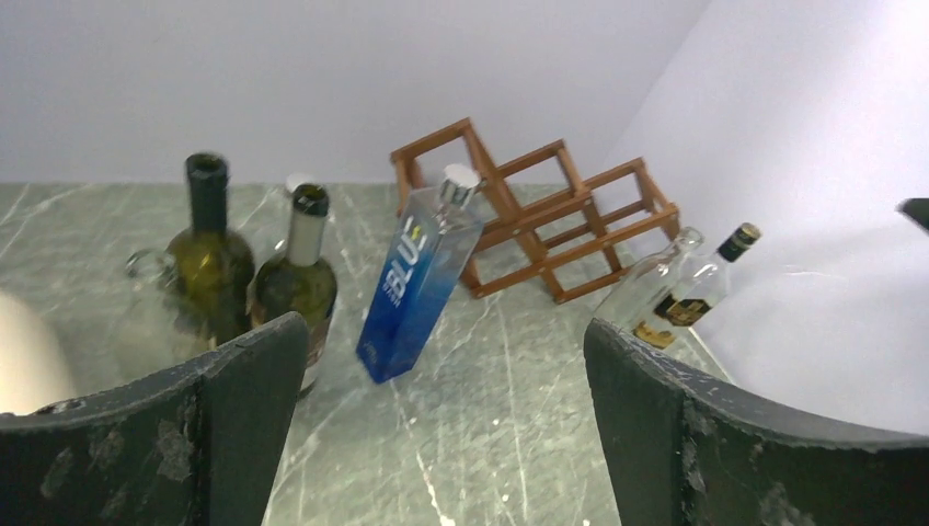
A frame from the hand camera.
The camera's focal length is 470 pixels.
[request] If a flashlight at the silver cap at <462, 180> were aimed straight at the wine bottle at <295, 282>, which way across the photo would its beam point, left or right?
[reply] Left
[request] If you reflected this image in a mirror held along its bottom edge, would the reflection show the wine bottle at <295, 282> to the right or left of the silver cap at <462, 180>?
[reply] Left
